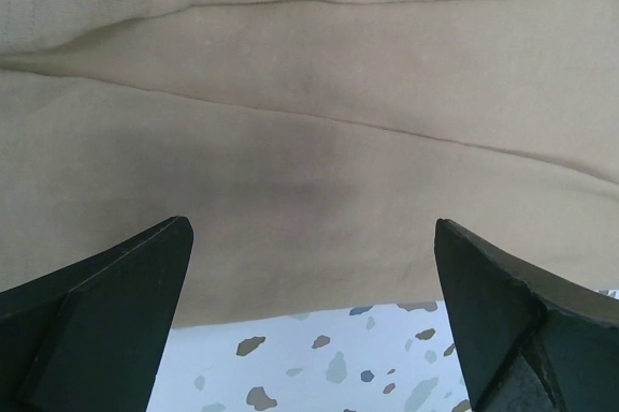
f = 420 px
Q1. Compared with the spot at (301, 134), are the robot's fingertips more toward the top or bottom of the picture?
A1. bottom

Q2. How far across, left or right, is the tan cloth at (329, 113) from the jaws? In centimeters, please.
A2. 0.6 cm right

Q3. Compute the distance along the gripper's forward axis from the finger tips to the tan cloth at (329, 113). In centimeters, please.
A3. ~5.9 cm

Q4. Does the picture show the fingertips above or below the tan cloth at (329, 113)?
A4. below

